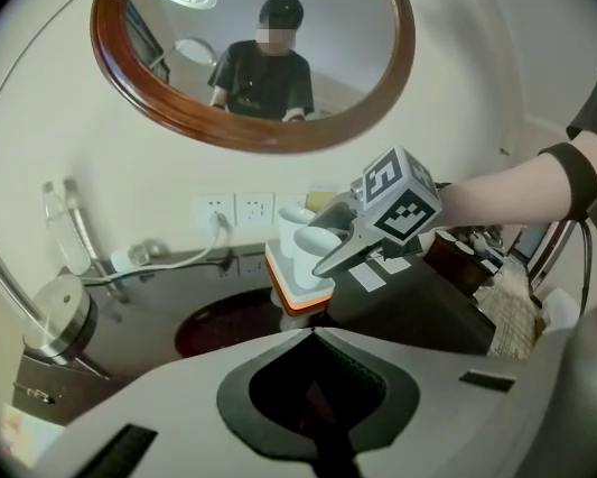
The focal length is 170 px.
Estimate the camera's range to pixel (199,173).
33 centimeters

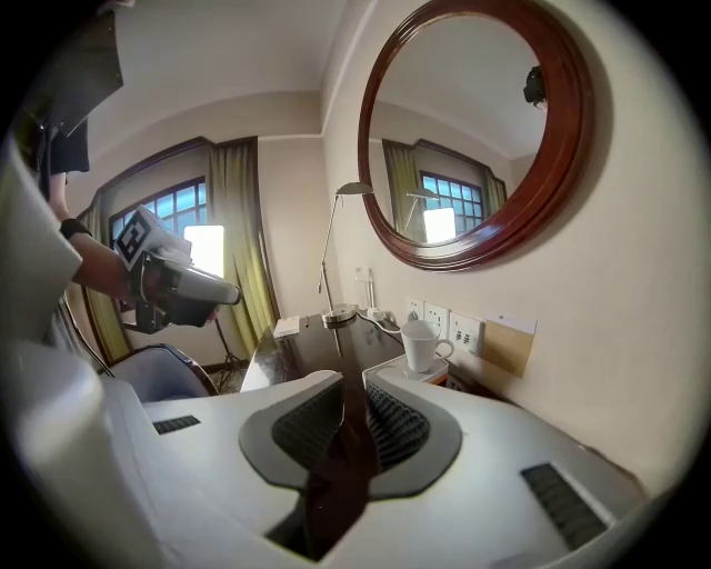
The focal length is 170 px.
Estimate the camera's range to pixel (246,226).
123 centimeters

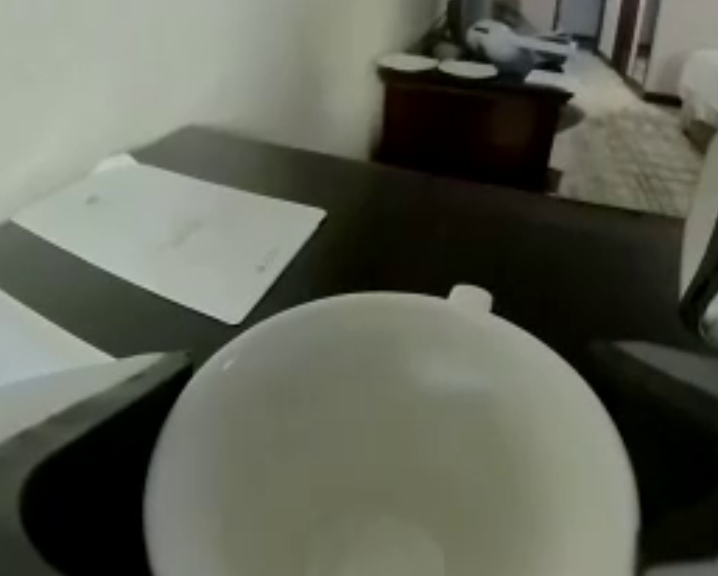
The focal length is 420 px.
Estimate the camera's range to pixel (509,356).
11 centimeters

